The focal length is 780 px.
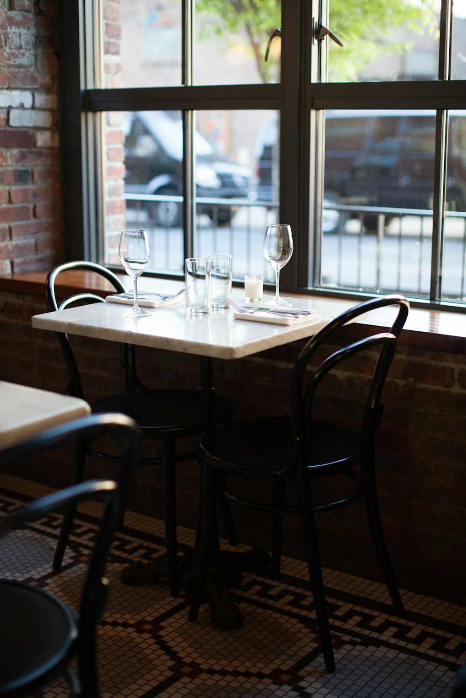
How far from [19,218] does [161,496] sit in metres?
1.23

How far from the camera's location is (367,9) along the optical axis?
102 inches

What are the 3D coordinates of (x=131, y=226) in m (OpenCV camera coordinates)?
(-1.07, -1.29, 8.20)

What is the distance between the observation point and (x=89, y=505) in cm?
287

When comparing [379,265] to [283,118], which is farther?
[379,265]

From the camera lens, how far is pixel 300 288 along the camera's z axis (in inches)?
107

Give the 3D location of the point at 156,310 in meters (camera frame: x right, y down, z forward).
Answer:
(-0.21, -0.11, 2.18)

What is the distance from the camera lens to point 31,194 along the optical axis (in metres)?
3.11

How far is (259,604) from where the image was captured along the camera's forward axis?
2.19 m

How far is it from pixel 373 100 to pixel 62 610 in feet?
6.00

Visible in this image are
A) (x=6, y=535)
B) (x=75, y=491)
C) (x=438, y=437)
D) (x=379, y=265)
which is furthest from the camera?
(x=379, y=265)

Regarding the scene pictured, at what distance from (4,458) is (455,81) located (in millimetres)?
1844

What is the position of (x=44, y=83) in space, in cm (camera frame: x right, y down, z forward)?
(-74, -105, 308)

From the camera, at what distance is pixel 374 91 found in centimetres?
244

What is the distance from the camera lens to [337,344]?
2309 mm

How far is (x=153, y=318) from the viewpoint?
204 cm

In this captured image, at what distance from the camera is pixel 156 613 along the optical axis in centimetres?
214

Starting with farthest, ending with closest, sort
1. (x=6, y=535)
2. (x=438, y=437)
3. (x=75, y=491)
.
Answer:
(x=6, y=535)
(x=438, y=437)
(x=75, y=491)

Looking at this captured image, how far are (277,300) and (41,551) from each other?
112 centimetres

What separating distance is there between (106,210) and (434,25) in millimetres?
1486

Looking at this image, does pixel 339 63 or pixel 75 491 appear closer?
pixel 75 491

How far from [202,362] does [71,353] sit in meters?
0.40
